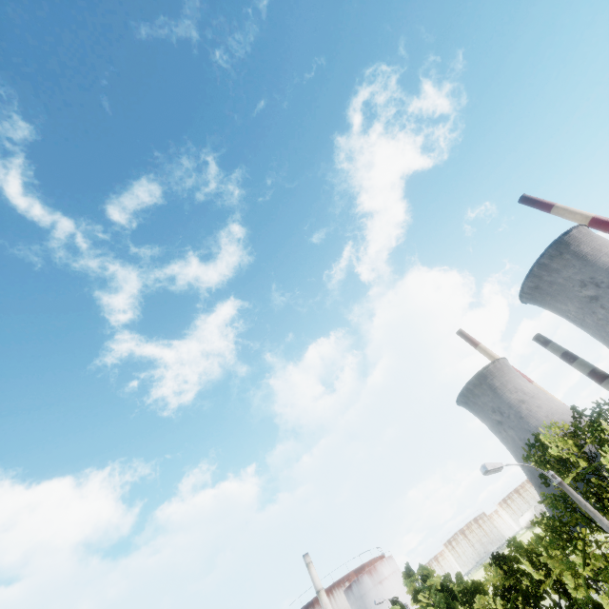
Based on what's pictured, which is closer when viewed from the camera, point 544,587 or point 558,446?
point 558,446

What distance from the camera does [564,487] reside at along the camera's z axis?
1173 cm

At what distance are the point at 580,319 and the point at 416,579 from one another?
76.5 meters

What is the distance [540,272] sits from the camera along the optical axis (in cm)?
7981

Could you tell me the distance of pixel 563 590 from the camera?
20938mm

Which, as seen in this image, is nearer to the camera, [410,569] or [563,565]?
[563,565]

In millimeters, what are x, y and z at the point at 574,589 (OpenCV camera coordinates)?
(16030, 16935, 18094)

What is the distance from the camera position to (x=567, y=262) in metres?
75.8

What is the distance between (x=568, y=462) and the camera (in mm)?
15492

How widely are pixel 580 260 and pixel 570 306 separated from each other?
11623mm

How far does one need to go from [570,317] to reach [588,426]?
83825 millimetres

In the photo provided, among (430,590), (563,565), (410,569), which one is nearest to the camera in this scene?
(563,565)

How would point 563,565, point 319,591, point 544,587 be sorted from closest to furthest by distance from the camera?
point 563,565, point 544,587, point 319,591

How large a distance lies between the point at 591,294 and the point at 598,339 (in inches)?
494

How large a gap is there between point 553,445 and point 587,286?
80.2m

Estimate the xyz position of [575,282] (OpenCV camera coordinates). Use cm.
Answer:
(6607, -546, 7431)

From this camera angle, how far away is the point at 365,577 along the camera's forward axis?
63.2 m

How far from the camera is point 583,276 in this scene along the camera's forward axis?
240 ft

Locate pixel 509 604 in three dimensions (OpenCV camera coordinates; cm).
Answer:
(1415, 2072, 2102)

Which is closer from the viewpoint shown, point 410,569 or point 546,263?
point 410,569

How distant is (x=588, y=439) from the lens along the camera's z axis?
585 inches

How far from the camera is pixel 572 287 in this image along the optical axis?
2950 inches

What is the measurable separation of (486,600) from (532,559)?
552 centimetres
